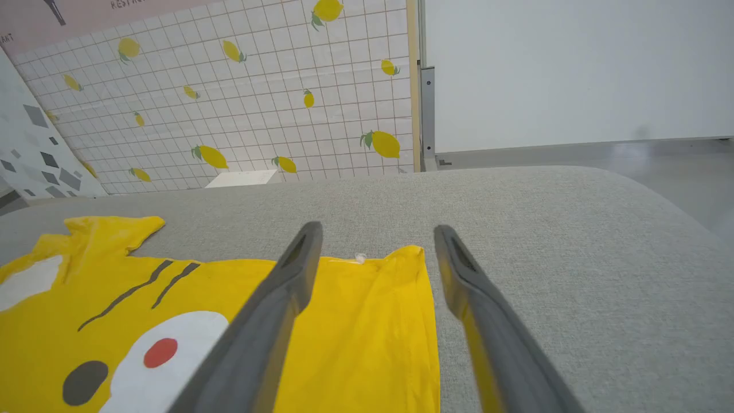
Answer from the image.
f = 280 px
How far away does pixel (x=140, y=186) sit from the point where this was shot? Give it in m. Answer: 1.084 m
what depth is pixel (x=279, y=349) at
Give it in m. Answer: 0.069 m
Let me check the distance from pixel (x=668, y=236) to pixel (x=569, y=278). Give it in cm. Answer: 11.9 cm
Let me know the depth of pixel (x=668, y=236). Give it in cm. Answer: 24.3 cm
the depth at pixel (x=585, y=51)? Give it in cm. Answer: 77.7 cm
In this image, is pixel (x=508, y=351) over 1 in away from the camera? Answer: yes
